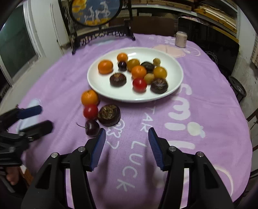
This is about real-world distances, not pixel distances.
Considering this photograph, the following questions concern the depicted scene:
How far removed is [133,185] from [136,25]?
1.356 m

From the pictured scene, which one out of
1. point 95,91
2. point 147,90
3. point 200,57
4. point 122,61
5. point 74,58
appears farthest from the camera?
point 74,58

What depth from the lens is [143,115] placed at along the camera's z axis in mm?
191

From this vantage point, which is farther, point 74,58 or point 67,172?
point 74,58

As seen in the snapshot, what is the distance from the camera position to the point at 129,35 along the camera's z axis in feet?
1.666

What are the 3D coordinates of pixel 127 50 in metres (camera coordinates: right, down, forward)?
(-0.001, -0.198, 0.321)

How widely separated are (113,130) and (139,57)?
26.2 centimetres

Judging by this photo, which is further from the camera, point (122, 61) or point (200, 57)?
point (200, 57)

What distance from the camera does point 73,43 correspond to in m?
0.450

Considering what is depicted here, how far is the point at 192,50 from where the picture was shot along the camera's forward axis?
0.385 metres

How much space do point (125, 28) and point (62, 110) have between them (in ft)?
1.921

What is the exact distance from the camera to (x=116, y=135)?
6.71 inches

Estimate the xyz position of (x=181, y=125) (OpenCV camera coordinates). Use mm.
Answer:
(101, 39, 166)

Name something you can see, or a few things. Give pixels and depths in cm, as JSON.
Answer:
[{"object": "plate", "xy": [175, 87], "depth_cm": 18.3}]

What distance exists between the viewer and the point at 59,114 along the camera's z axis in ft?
0.664

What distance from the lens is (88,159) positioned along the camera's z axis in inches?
2.65

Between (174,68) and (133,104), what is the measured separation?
160 millimetres

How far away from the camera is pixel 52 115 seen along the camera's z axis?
20.0cm
